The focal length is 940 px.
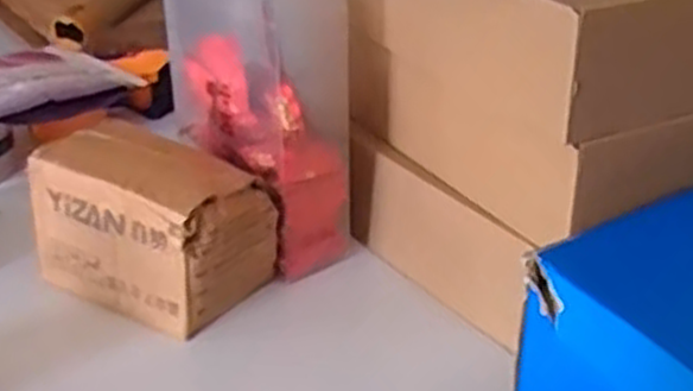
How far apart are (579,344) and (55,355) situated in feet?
1.153

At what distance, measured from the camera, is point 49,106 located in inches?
33.58

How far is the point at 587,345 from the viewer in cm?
46.2

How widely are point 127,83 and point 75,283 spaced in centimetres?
27.4

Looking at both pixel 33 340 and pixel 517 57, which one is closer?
pixel 517 57

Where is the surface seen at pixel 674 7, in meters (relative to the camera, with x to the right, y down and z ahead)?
(0.192, -0.110, 0.532)

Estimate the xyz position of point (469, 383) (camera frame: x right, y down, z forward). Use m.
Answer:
(0.078, 0.119, 0.597)

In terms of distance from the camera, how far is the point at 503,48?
21.56 inches

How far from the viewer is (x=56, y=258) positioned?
0.695 metres

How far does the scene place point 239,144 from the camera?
692mm

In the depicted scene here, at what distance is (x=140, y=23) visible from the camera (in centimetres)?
106.2

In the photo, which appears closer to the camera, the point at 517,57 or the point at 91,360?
the point at 517,57

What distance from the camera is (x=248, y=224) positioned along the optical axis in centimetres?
64.8

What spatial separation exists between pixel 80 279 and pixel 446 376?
0.889 ft

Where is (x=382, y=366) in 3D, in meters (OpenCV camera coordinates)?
(0.024, 0.110, 0.612)

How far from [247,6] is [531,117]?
0.235 meters

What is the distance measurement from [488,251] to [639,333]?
0.229m

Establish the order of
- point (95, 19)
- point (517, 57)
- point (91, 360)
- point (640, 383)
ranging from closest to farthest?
point (640, 383)
point (517, 57)
point (91, 360)
point (95, 19)

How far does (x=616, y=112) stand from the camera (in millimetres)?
536

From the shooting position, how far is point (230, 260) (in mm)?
642

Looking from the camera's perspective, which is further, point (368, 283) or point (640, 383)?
point (368, 283)

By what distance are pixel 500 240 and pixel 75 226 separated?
29.7 centimetres

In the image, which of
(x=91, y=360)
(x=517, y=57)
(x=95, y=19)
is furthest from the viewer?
(x=95, y=19)
